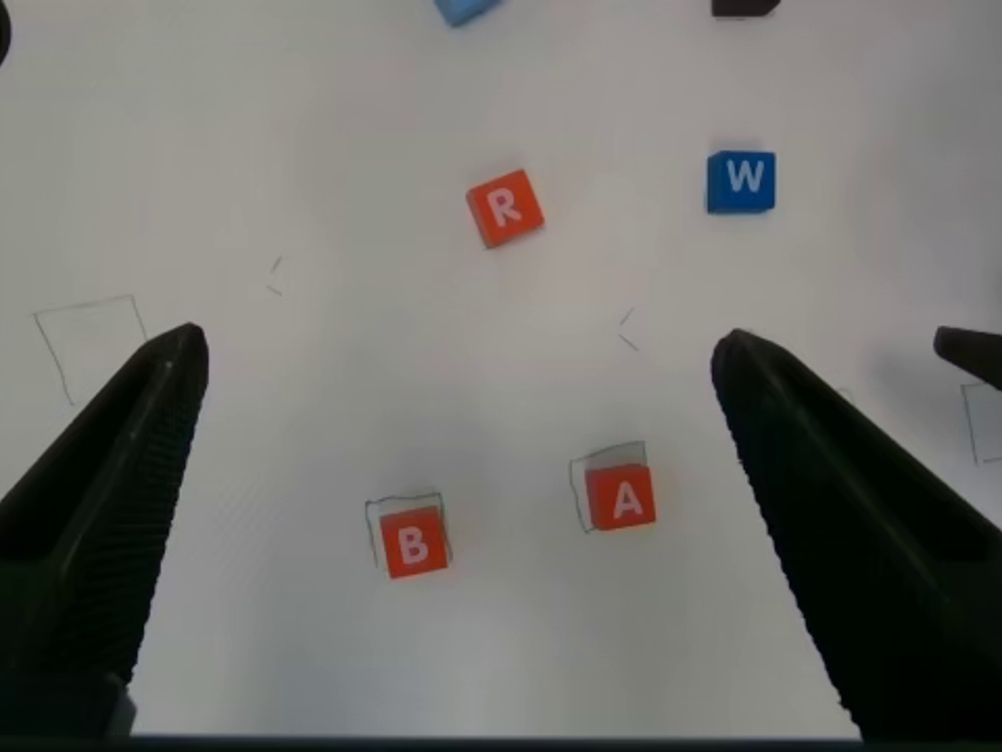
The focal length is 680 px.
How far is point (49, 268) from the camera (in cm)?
33.4
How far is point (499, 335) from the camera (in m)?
0.352
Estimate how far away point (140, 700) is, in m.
0.340
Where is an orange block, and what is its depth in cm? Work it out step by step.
Position in the image: (621, 500)
Endpoints: (589, 502), (653, 492)
Span in the image = sqrt((653 - 589)^2 + (502 - 492)^2) = 65 px
True span ≈ 3.3 cm
Distance from the camera = focal length * true span / span in the image = 680 * 3.3 / 65 = 34.5 cm
